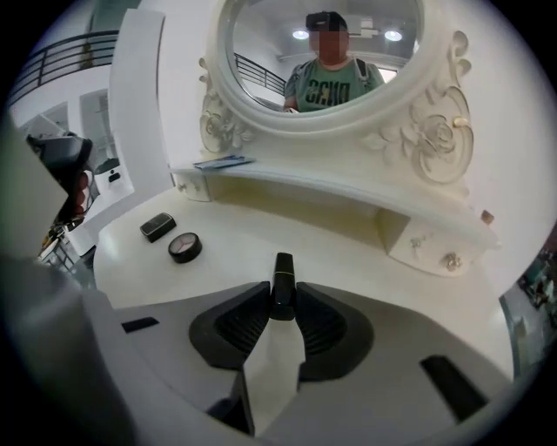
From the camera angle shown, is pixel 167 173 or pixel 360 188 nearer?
pixel 360 188

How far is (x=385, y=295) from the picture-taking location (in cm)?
11.8

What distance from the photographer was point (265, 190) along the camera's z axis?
0.328 meters

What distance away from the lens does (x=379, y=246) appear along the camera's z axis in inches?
7.18

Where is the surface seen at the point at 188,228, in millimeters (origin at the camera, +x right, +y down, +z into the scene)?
(-182, 17, 227)

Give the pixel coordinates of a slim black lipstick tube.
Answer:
[282,272]

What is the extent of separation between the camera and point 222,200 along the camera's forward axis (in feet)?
1.052

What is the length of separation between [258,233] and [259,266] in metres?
0.068

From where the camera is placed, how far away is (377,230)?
0.212 m

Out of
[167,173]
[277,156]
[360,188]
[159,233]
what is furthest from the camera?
[167,173]

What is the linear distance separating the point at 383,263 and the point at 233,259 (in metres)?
0.214

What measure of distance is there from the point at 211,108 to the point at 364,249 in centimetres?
51.0

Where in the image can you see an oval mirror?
[322,53]

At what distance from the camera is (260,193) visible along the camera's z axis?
1.120ft

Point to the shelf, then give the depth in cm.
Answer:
[350, 193], 14.0 cm

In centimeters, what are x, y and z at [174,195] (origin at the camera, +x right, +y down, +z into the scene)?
(-36.4, -8.3, 37.3)

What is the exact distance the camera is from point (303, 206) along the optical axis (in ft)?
0.940

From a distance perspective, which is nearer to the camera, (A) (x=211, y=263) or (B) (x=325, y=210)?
(A) (x=211, y=263)

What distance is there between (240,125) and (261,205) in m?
0.212

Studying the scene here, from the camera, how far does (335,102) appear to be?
0.623ft
